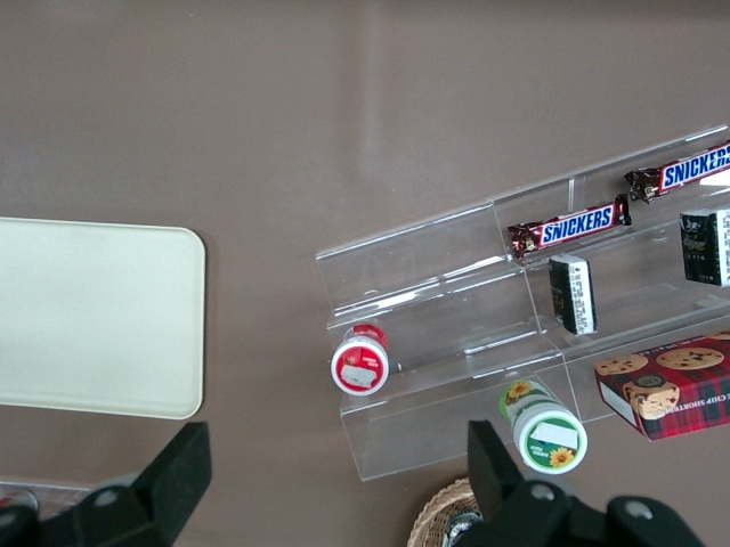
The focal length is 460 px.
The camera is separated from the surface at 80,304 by 62.0 cm.
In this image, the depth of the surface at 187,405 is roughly 61.7 cm.
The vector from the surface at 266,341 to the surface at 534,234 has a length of 36.1 cm.
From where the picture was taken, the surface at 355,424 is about 51.7 cm away.
